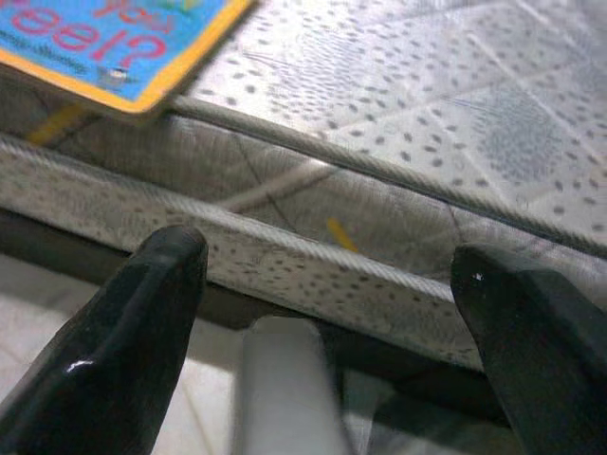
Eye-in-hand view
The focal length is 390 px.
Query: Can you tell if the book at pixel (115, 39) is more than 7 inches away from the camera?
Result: yes
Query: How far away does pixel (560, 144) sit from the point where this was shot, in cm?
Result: Approximately 28.9 centimeters.
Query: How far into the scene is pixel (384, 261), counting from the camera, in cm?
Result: It's roughly 27.4 centimeters from the lens.
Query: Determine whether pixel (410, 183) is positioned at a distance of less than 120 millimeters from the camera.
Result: no
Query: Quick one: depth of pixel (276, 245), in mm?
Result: About 284 millimeters.
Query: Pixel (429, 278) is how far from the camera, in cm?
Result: I'd estimate 27.5 centimeters.
